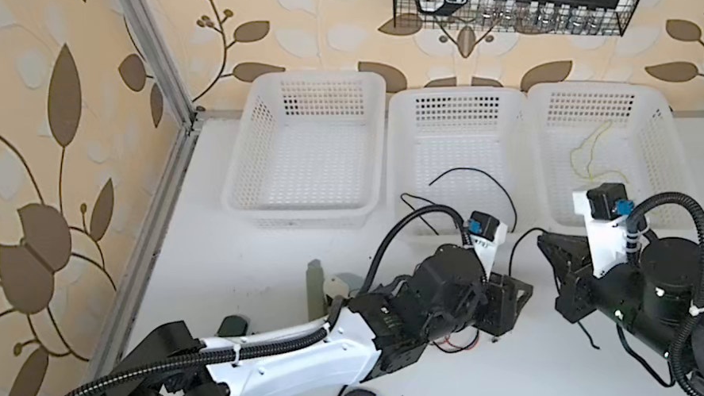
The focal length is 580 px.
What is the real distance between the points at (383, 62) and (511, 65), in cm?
25.4
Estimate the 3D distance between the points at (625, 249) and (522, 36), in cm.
63.9
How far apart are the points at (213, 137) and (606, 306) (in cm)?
90.8
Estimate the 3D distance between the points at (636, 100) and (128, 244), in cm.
99.6
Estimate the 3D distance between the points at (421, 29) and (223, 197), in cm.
47.2
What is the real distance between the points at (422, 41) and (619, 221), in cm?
65.8
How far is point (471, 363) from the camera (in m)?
0.894
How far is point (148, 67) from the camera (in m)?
1.132
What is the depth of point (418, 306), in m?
0.632
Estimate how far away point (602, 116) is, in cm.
116.2
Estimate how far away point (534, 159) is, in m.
1.018
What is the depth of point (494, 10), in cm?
89.2
